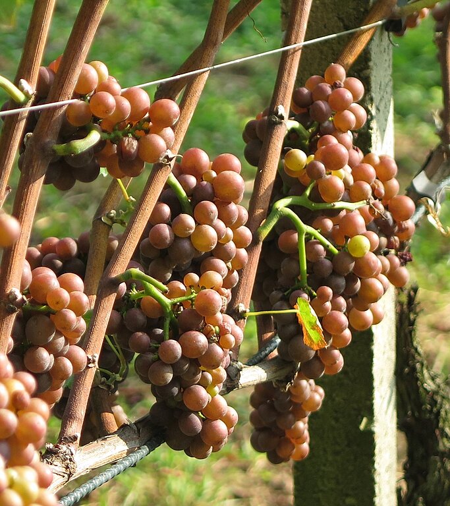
Need depth of the green leaf at column 309, row 325 from the camera. Report lengths in meters. Number only. 0.545
Q: distance between the grape cluster at column 330, row 228 and the grape stem at column 300, row 228, in meters? Number only. 0.025
how far away is the grape cluster at column 330, row 228 from the camera in this shot
Report lengths in meters. Number only. 0.574
The grape stem at column 300, row 228 vs the grape at column 136, row 102: is the first one nearer the camera? (yes/no) No.
How far away does the leaf stem at column 270, row 312 sit from the point where this was shot, in meters? Number only. 0.544
Find the depth of the surface at column 148, row 236. Report lengths in meters. Number only. 0.512
What's the camera depth reading for the surface at column 306, row 373, in meters? Number only. 0.584
Check whether the distance from the camera to the surface at column 51, row 134 exceeds 0.58 metres. (yes/no) No.
